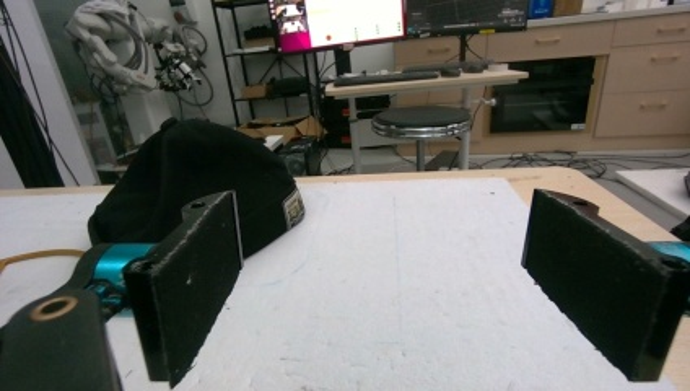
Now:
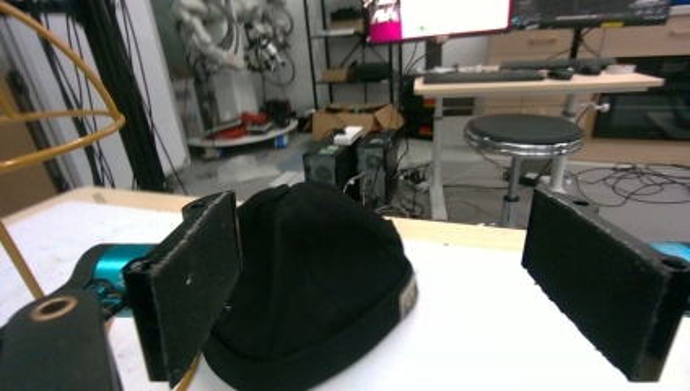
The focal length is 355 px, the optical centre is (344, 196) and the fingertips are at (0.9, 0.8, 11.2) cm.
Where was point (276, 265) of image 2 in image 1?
[164, 175]
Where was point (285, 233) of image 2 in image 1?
[171, 150]
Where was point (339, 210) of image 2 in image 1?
[223, 135]
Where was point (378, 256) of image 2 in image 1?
[264, 178]
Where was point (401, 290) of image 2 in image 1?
[283, 200]
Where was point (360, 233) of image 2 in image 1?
[246, 158]
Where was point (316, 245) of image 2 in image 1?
[204, 163]
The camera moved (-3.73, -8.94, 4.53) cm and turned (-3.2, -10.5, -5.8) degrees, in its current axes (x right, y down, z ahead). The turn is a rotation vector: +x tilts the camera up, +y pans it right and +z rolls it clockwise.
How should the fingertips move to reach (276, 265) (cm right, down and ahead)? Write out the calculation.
In image 1: (164, 175)
Lens distortion: small
Corrected for the turn = (164, 175) rotated by (3.2, 10.5, 5.8) degrees = (242, 143)
Disparity in y = 143 - 265 = -122 px
Pixels from centre = 143 - 196 = -53 px
Depth = (focal length · move down - pixels from centre · move ahead) / disparity = (355 · (-8.94) - (-53) · 4.53) / (-122) = (-3173.7 - (-240.09)) / (-122) = -2933.61 / (-122) = 24.0 cm
Right of the camera = (x - centre x) · depth / focal length = (276 - 344) · 24.0 / 355 = -4.6 cm
Down from the camera = (y - centre y) · depth / focal length = (265 - 196) · 24.0 / 355 = 4.7 cm
From the fingertips = (right, down, depth) - fingertips = (-4.6, 4.7, 24.0) - (0.9, 0.8, 11.2) = (-5.5, 3.9, 12.8) cm
Would the fingertips close on that exact spot? no
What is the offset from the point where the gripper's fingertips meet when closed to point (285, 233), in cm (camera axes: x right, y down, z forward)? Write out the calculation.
In image 1: (171, 150)
Lens distortion: small
Corrected for the turn = (171, 150) rotated by (3.2, 10.5, 5.8) degrees = (250, 120)
Disparity in y = 120 - 233 = -113 px
Pixels from centre = 120 - 196 = -76 px
Depth = (focal length · move down - pixels from centre · move ahead) / disparity = (355 · (-8.94) - (-76) · 4.53) / (-113) = (-3173.7 - (-344.28)) / (-113) = -2829.42 / (-113) = 25.0 cm
Right of the camera = (x - centre x) · depth / focal length = (285 - 344) · 25.0 / 355 = -4.2 cm
Down from the camera = (y - centre y) · depth / focal length = (233 - 196) · 25.0 / 355 = 2.6 cm
From the fingertips = (right, down, depth) - fingertips = (-4.2, 2.6, 25.0) - (0.9, 0.8, 11.2) = (-5.1, 1.8, 13.8) cm
Would the fingertips close on that exact spot? no
